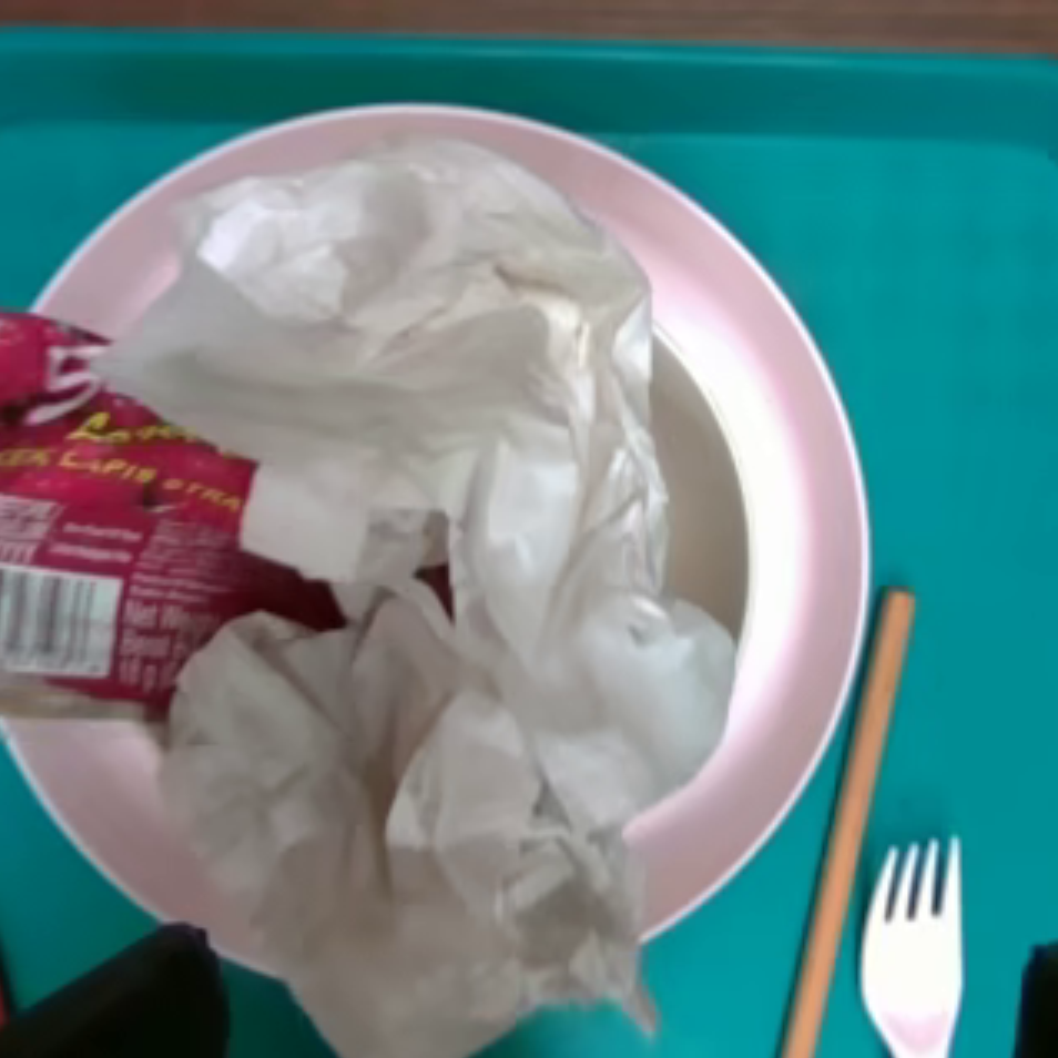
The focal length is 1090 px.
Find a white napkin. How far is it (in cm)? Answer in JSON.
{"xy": [390, 337], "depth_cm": 16.2}
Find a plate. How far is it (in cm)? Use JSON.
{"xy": [736, 344], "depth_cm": 21.7}
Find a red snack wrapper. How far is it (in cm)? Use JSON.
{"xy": [48, 577], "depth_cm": 16.6}
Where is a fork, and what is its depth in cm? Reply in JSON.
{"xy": [913, 919], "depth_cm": 25.5}
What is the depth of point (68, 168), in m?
0.222
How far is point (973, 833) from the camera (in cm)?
25.8
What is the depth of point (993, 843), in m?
0.259
